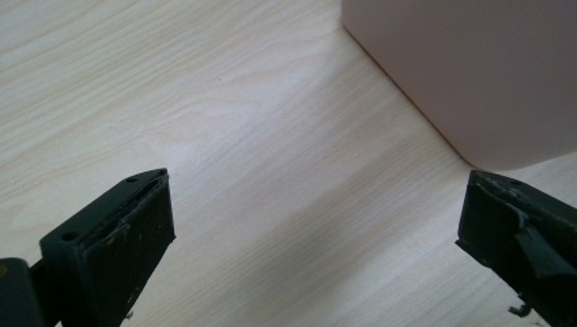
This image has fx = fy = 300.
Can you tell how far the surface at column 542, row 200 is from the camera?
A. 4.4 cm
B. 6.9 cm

B.

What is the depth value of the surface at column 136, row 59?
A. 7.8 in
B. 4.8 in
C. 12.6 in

A.

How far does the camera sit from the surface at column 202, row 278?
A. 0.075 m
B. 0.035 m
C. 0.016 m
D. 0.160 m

D.

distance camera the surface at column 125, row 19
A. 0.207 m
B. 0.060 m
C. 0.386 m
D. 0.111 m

A.

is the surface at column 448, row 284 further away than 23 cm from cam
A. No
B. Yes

A.

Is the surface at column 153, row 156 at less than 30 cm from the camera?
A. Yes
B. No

A.

